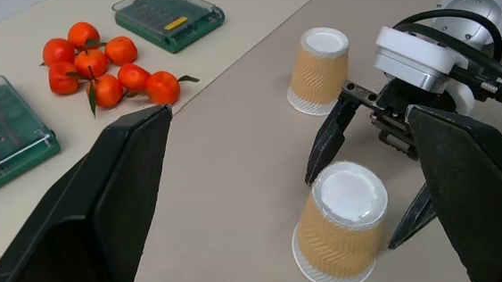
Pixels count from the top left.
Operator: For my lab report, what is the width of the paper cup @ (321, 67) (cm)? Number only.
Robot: 6.0
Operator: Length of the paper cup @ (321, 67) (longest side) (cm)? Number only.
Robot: 10.2
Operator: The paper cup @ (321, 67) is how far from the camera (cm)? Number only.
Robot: 38.5
